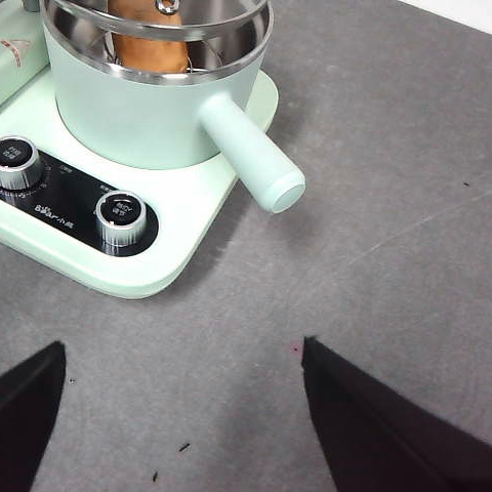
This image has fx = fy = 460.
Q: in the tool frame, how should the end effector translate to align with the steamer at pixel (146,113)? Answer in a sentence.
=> Aiming the tool tip at the steamer at pixel (146,113) without moving forward requires 2.5 centimeters left and 4.3 centimeters up.
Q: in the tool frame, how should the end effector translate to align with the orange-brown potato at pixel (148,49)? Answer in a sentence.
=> Aiming the tool tip at the orange-brown potato at pixel (148,49) without moving forward requires 2.4 centimeters left and 8.1 centimeters up.
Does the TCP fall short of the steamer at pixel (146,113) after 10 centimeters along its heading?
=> yes
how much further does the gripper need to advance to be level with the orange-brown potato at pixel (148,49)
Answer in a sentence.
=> Along the tool axis, the orange-brown potato at pixel (148,49) sits beyond the tool tip by 23.3 centimeters.
